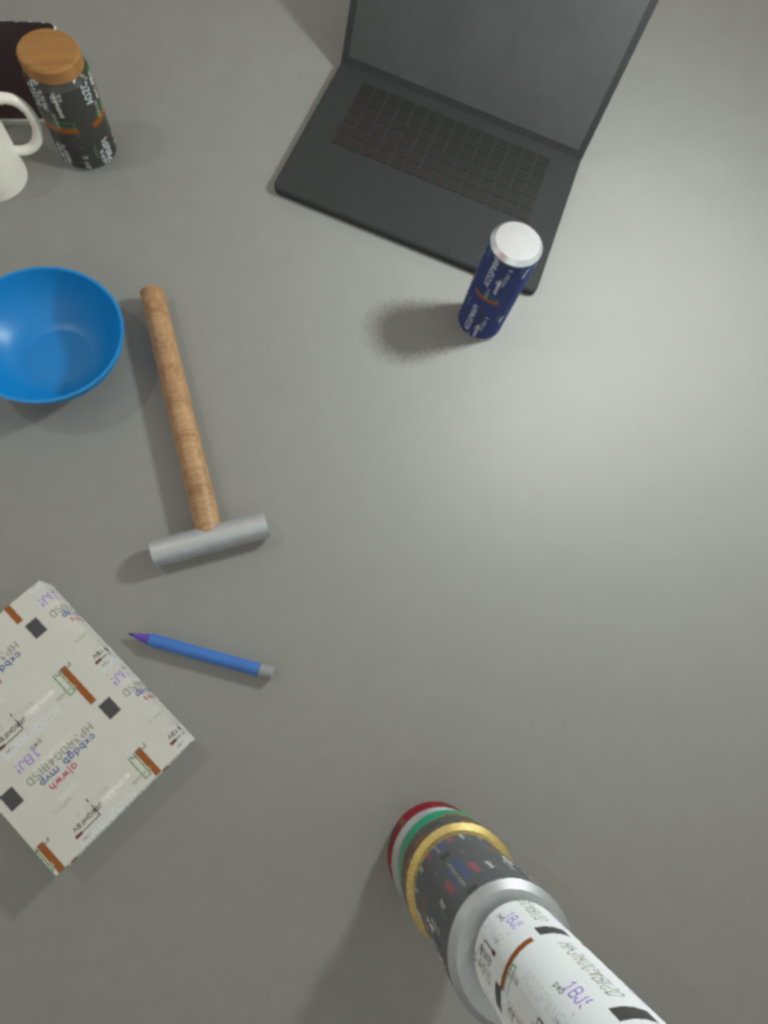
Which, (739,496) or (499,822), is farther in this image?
(739,496)

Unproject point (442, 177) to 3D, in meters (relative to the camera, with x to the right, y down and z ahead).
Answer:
(0.073, -0.420, 0.729)

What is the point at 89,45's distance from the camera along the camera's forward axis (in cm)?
73.1

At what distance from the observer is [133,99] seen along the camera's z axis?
71.7 cm

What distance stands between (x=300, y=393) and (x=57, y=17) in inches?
23.65

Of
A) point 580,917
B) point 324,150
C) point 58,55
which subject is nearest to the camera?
point 580,917

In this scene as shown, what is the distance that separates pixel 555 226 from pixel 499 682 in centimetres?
56.0

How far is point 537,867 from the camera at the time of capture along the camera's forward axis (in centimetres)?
53.6

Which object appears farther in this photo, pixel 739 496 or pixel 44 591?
pixel 739 496

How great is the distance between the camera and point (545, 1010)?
238 millimetres

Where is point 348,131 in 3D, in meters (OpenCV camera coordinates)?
(-0.045, -0.478, 0.730)

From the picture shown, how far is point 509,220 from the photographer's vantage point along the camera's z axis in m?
0.726

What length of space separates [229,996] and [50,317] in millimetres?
659

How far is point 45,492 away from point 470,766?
491 mm

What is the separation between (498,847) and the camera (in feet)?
1.444

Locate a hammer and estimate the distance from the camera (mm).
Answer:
(189,453), 576 mm

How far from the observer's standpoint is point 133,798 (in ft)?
1.593

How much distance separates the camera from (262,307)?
660mm

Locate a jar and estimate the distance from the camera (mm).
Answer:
(66, 97), 593 mm
